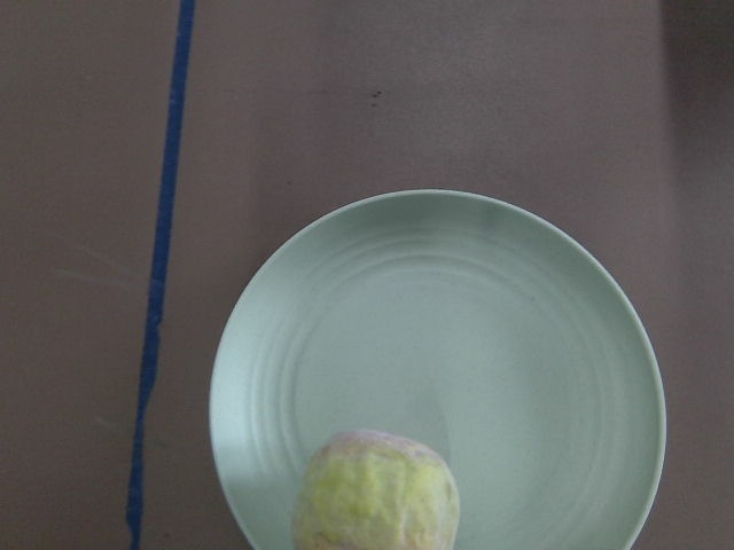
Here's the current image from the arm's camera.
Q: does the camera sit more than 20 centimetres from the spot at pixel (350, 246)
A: Yes.
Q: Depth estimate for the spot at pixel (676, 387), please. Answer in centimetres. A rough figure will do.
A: 29 centimetres.
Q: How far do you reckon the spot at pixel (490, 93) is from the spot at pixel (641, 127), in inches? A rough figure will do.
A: 3 inches.
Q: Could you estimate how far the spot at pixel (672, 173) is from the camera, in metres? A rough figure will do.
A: 0.30 metres.
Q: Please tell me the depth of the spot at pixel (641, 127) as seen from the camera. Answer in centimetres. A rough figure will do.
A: 30 centimetres.
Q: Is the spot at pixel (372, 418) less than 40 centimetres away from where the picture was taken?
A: Yes.
